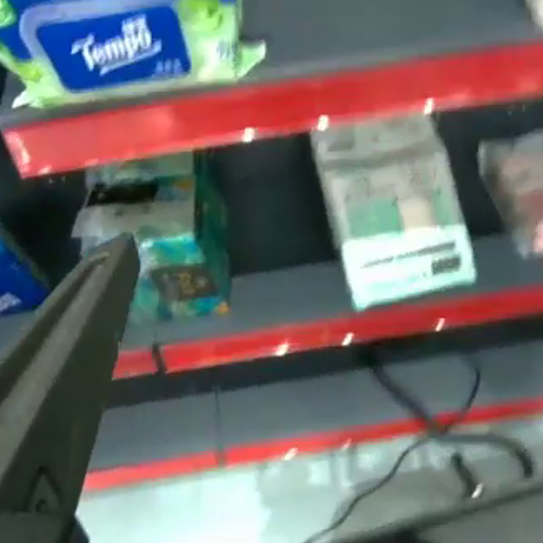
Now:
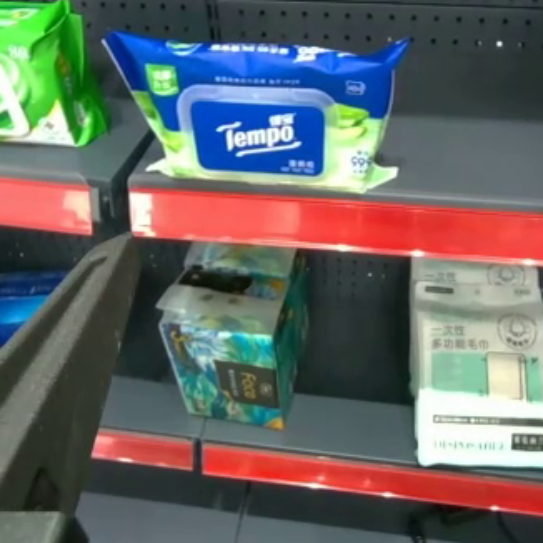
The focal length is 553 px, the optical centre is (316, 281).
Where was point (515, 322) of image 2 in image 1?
[415, 160]
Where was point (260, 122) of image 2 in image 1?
[114, 32]
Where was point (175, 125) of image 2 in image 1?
[26, 54]
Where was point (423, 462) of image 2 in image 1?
[360, 305]
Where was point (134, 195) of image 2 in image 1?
[9, 137]
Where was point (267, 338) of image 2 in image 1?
[189, 236]
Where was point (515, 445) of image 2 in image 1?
[435, 269]
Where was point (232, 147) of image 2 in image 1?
[93, 65]
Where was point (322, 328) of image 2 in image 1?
[240, 210]
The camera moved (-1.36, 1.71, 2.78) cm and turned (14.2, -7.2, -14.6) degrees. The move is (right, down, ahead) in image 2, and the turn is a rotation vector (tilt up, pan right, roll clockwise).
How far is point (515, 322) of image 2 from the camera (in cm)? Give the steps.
Match in image 1: (415, 160)
Lens distortion: small
Corrected for the turn = (415, 160) rotated by (-14.2, 7.2, 14.6) degrees = (497, 334)
Shift in x = 497 - 515 = -18 px
Pixels from centre = 497 - 316 = 181 px
Depth = (focal length × move right - pixels from centre × move ahead) / shift = (553 × (-1.36) - 181 × 2.78) / (-18) = (-752.08 - 503.18) / (-18) = -1255.26 / (-18) = 69.7 cm
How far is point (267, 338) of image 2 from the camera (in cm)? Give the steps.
Match in image 1: (189, 236)
Lens distortion: small
Corrected for the turn = (189, 236) rotated by (-14.2, 7.2, 14.6) degrees = (257, 351)
Shift in y = 351 - 338 = 13 px
Pixels from centre = 351 - 281 = 70 px
Depth = (focal length × move down - pixels from centre × move ahead) / shift = (553 × 1.71 - 70 × 2.78) / 13 = (945.63 - 194.6) / 13 = 751.03 / 13 = 57.8 cm
